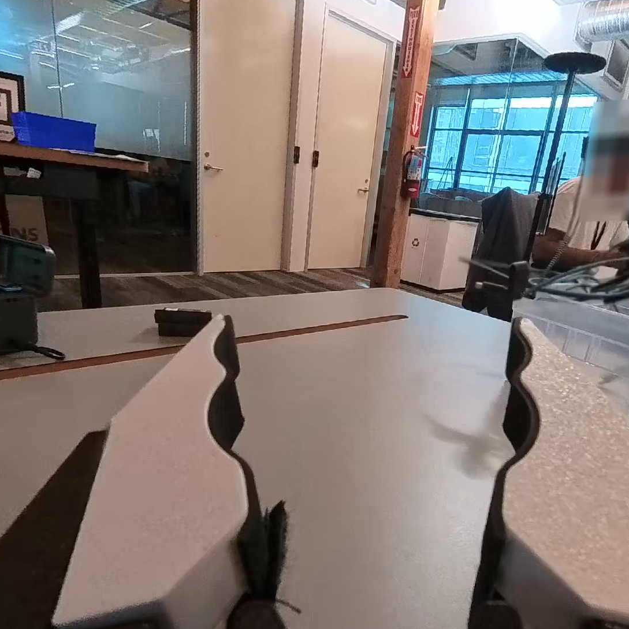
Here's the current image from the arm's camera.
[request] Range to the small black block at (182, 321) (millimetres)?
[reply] That's 520 millimetres.
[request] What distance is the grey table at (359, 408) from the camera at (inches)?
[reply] Roughly 15.0 inches.
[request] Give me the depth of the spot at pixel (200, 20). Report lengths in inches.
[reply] About 152.0 inches.
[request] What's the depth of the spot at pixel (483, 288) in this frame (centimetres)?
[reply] Close to 208.0 centimetres.
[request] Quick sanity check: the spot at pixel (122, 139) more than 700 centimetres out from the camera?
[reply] nope
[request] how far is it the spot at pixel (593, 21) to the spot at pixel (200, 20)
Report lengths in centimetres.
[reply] My estimate is 389.9 centimetres.
